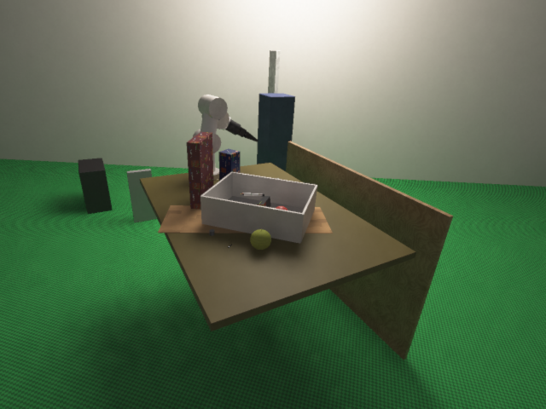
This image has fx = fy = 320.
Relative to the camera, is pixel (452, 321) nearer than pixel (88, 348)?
no
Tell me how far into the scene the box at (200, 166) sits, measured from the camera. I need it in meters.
Roughly 1.30 m from the viewpoint.
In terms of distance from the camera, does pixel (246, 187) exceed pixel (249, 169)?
no
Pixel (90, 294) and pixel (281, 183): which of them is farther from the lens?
Pixel (90, 294) is further away.
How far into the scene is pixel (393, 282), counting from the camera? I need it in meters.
It's about 1.46 m away.
